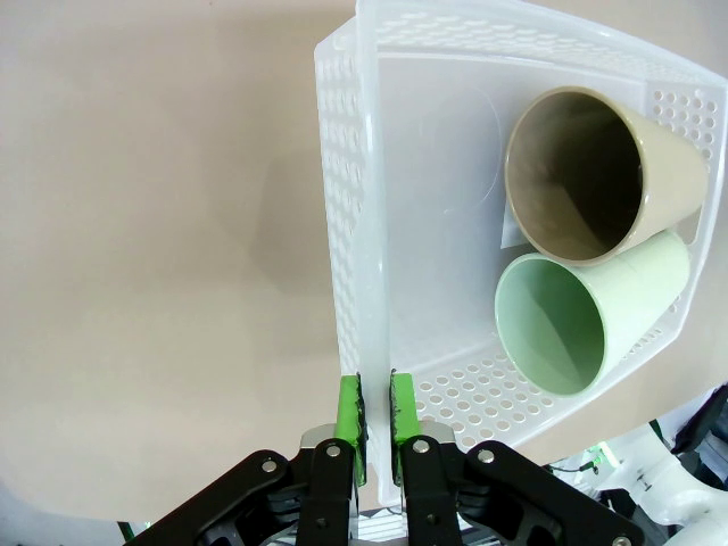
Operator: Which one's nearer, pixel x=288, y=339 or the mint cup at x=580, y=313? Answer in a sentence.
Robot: Between pixel x=288, y=339 and the mint cup at x=580, y=313, the lens is nearest to the mint cup at x=580, y=313.
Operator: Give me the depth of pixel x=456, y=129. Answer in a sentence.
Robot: Pixel x=456, y=129 appears at a camera distance of 20.2 cm.
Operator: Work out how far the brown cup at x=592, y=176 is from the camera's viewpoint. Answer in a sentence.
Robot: The image puts the brown cup at x=592, y=176 at a depth of 23.7 cm.
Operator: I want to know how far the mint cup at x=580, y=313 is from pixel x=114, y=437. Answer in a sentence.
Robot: The 3D distance between the mint cup at x=580, y=313 and pixel x=114, y=437 comes to 36.4 cm.
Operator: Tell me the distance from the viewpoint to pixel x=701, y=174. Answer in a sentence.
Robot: Pixel x=701, y=174 is at a depth of 19.6 cm.
